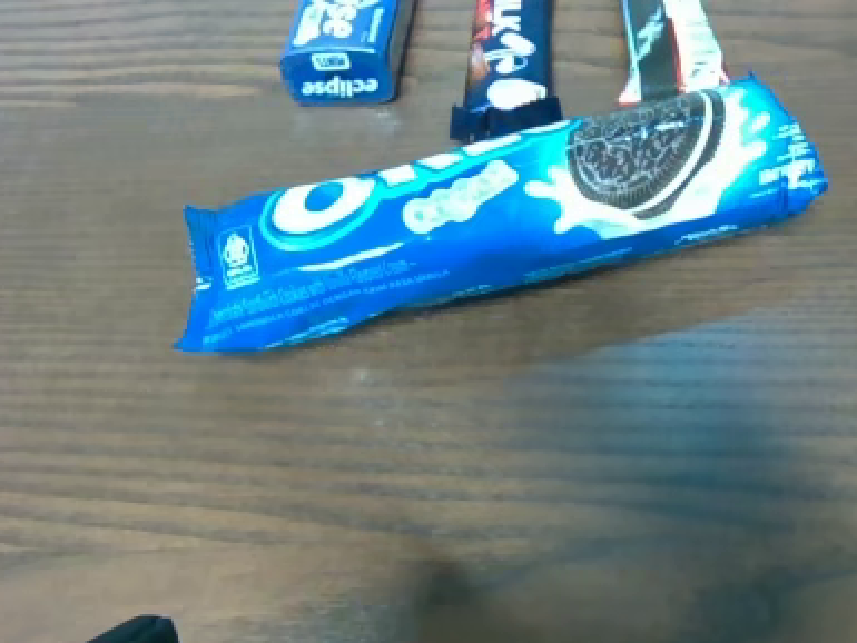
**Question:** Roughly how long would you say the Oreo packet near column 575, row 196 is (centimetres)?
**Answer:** ~17.0 cm.

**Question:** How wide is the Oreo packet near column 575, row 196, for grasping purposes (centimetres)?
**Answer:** ~4.0 cm.

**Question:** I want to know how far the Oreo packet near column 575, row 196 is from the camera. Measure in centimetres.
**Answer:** ~19.3 cm.

